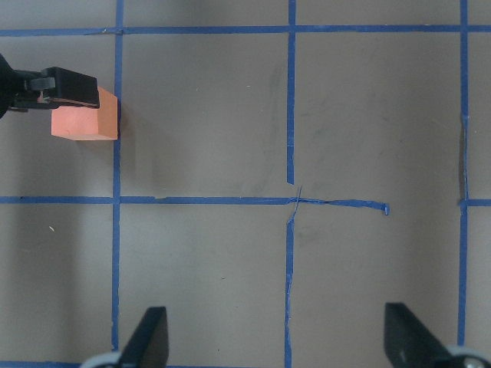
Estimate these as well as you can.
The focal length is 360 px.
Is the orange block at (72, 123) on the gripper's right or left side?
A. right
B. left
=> B
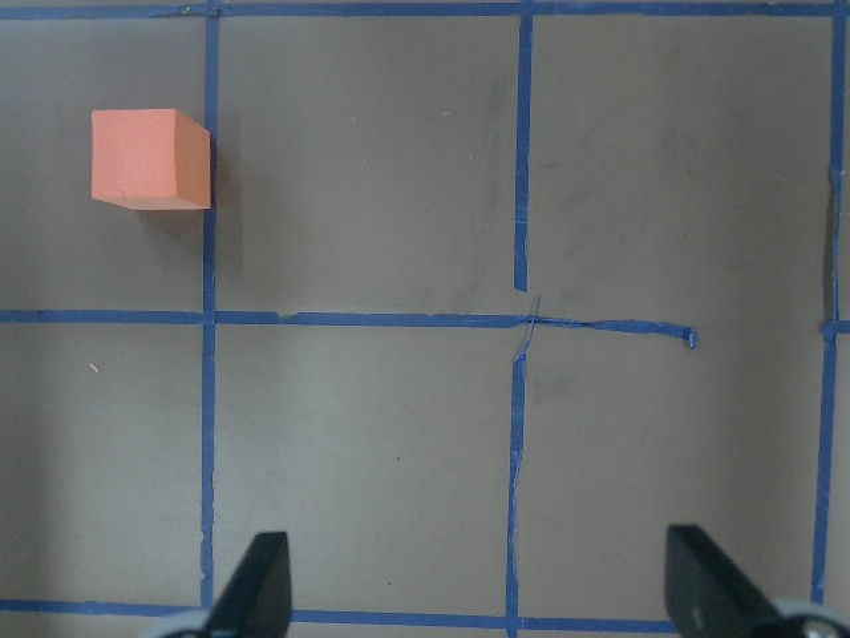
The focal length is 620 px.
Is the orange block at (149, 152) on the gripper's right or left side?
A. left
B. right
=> A
